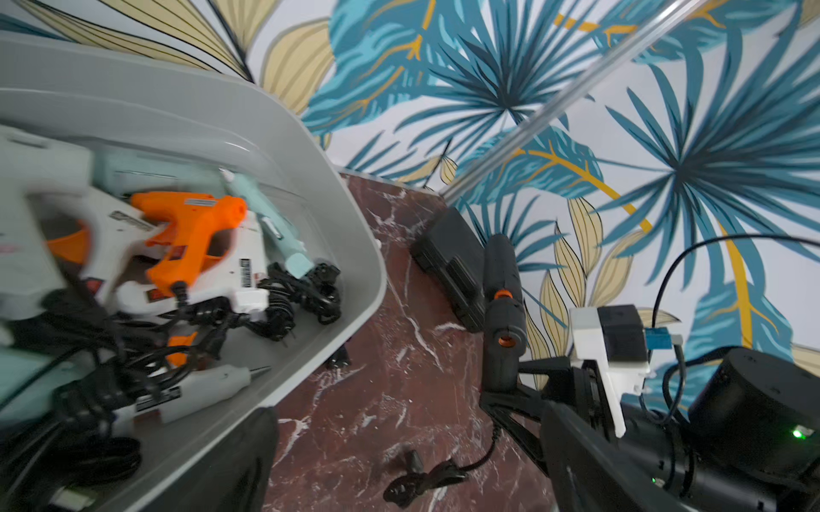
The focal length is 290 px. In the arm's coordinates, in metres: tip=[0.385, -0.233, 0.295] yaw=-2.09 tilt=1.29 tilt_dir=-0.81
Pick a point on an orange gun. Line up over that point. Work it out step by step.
Orange gun: at (195, 231)
Where the gripper would land: (188, 476)
Offset right in the picture ≈ -0.083 m (measured in the arm's xy plane; from this camera angle, the point appears right of the landing spot)
Offset up in the picture ≈ 0.156 m
Picture right, in the arm's axes = (cos(yaw), sin(yaw)) = (cos(-2.09), sin(-2.09)) = (-0.496, -0.868)
Picture up, in the arm's axes = (-sin(yaw), cos(yaw)) = (0.868, -0.496)
Move = offset right × picture right + offset up × picture up = -0.083 × (-0.496, -0.868) + 0.156 × (0.868, -0.496) = (0.177, -0.005) m
New position = tip + move = (0.385, -0.233) + (0.177, -0.005) = (0.562, -0.238) m
Length of the move = √(0.177² + (-0.005)²) = 0.177 m
Lined up before the move (within 0.02 m)? 0.177 ≥ 0.02, so no
